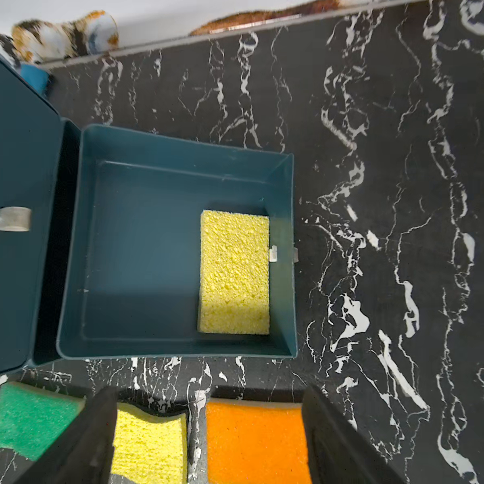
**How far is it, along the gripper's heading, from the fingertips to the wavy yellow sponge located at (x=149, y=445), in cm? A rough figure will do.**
11

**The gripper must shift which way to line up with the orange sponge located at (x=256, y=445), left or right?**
right

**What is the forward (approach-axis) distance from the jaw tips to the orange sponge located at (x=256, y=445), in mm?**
98

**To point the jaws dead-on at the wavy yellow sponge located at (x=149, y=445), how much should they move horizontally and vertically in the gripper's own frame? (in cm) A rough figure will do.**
7 left / 22 down

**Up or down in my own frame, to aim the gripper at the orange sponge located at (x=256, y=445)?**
down

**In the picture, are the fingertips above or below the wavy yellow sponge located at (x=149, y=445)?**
above

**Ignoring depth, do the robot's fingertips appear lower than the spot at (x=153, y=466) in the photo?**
no

